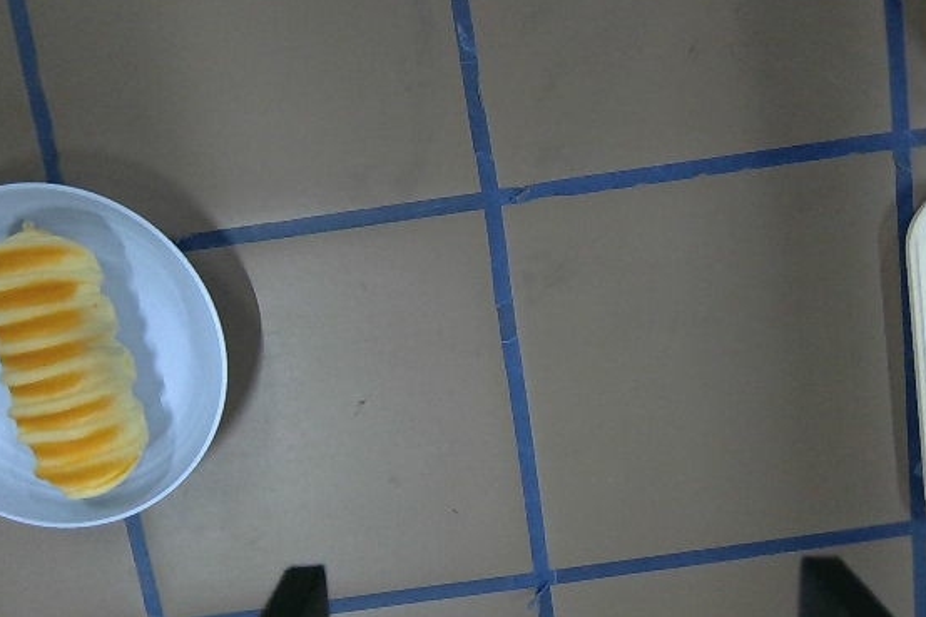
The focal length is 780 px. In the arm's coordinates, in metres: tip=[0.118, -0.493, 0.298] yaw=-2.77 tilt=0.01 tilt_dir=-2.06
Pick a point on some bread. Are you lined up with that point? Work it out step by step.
Bread: at (61, 365)
Going straight down, the gripper lands at: (520, 341)
Gap right in the image ≈ -0.250 m
Gap up in the image ≈ 0.001 m
Image right, in the arm's axes = (cos(yaw), sin(yaw)) = (cos(-2.77), sin(-2.77)) = (-0.932, -0.363)
Image up, in the arm's axes = (-sin(yaw), cos(yaw)) = (0.363, -0.932)
Move = gap right × image right + gap up × image up = -0.250 × (-0.932, -0.363) + 0.001 × (0.363, -0.932) = (0.233, 0.090) m
Target = tip + move = (0.118, -0.493) + (0.233, 0.090) = (0.351, -0.403) m
Length of the move = √(0.233² + 0.090²) = 0.250 m
Lined up (within 0.02 m)? 0.250 ≥ 0.02, so no
